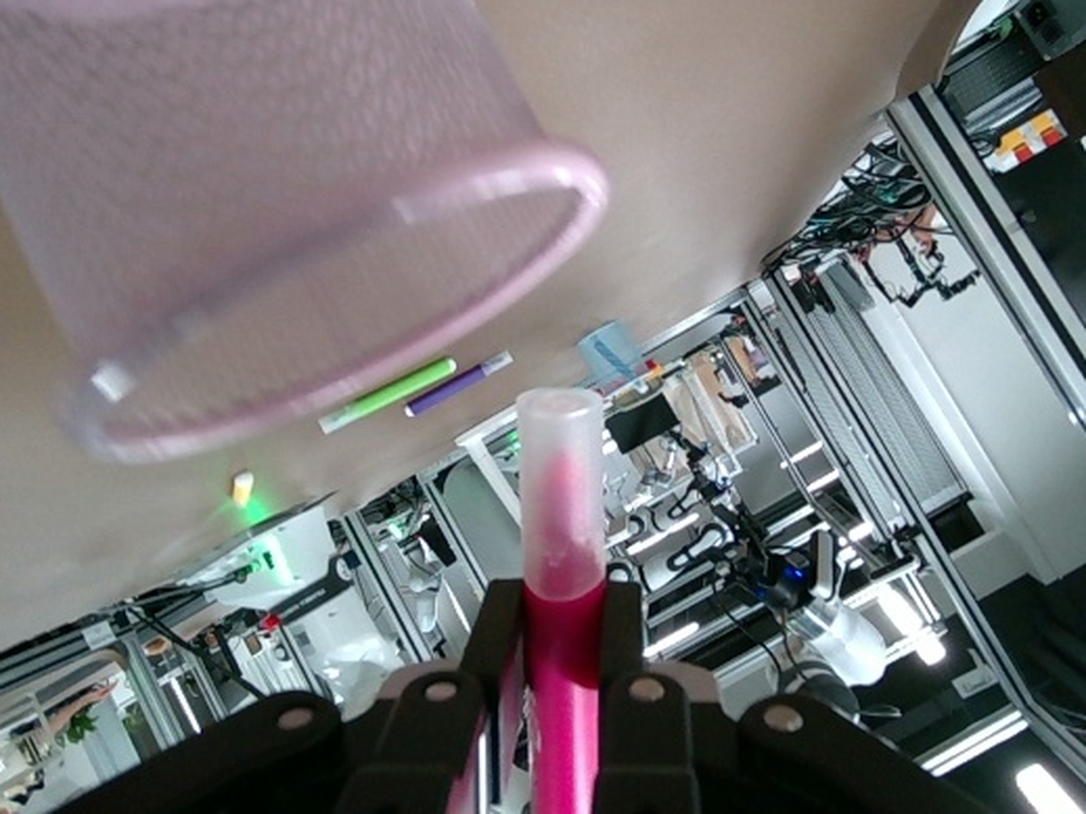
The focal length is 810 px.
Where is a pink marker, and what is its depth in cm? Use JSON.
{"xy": [557, 417], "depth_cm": 14.0}
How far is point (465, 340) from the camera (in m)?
0.73
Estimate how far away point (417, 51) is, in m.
0.11
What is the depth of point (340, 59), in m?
0.10
